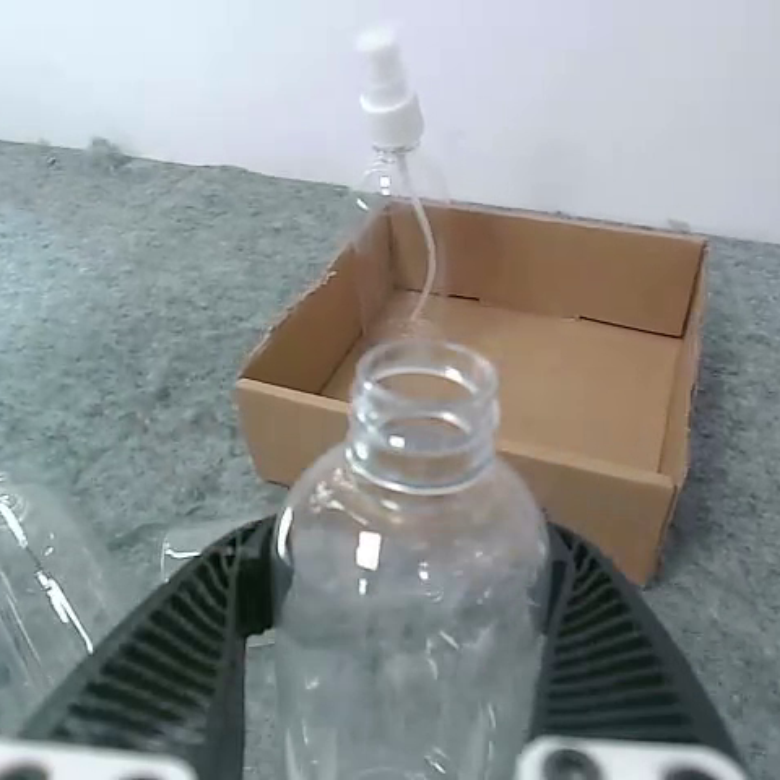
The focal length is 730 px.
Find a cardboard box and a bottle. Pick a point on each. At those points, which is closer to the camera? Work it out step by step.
Cardboard box: pixel (582, 309), depth ≈ 37.4 cm
Bottle: pixel (413, 561), depth ≈ 11.1 cm
Depths: 11.1 < 37.4
Answer: bottle
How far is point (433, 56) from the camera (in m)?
0.434
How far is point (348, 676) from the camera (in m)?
0.115
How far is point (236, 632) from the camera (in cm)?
10.1
